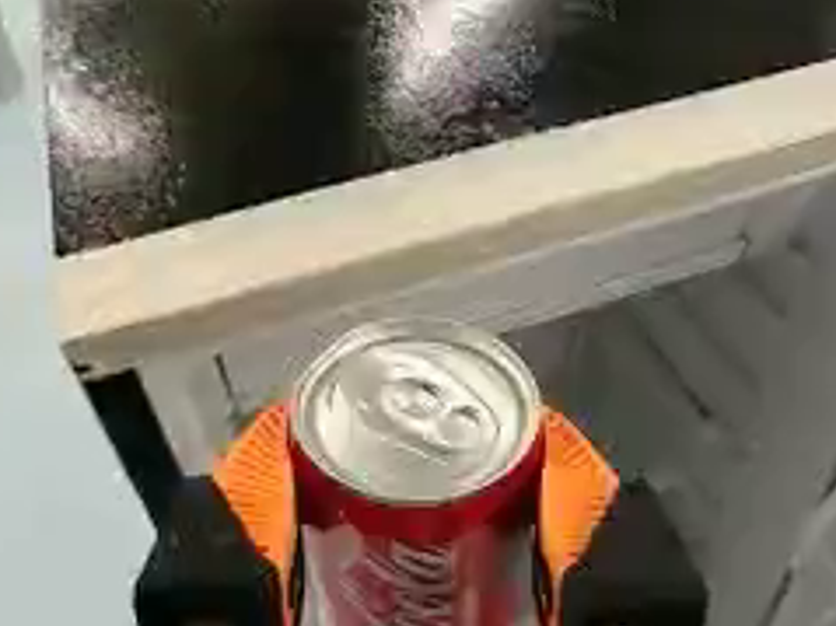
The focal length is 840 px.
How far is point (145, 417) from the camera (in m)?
0.342
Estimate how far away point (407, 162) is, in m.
0.363
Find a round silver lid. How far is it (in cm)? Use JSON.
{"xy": [414, 410], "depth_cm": 18.9}
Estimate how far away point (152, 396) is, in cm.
33.8
